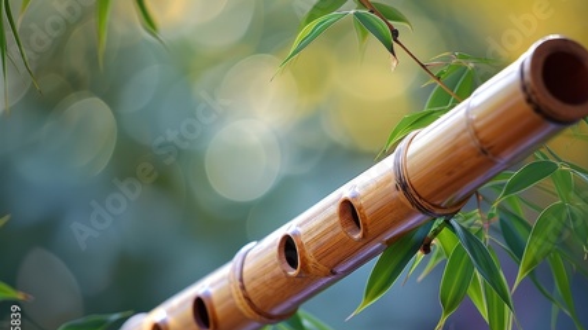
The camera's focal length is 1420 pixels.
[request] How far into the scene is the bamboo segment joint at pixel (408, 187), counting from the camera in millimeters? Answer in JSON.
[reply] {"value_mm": 517}
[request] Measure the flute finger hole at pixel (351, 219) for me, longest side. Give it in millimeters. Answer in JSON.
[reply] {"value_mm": 16}
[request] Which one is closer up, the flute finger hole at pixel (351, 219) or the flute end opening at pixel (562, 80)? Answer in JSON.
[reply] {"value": "flute end opening"}
